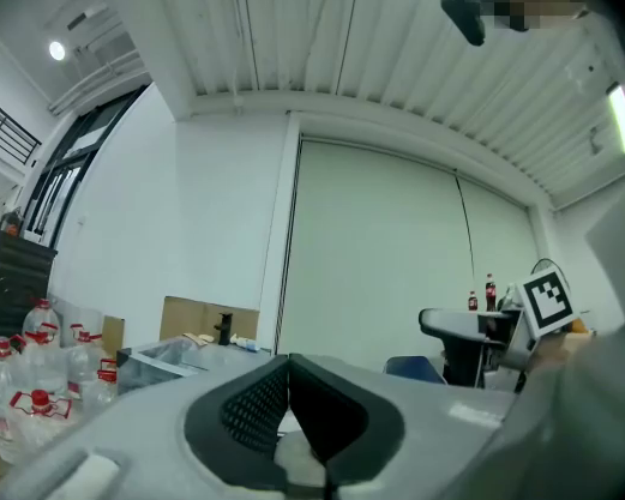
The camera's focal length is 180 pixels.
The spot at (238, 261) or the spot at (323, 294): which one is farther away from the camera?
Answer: the spot at (323, 294)
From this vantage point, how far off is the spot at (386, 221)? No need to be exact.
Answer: 146 centimeters
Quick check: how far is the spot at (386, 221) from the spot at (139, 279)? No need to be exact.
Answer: 189 centimeters
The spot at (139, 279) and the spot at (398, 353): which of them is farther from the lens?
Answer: the spot at (398, 353)
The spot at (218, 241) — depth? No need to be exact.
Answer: 104 centimeters
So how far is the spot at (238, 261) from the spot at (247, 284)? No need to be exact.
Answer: 15 centimeters
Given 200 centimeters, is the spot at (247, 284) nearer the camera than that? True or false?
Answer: true
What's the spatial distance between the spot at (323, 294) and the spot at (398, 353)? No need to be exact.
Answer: 73 centimeters
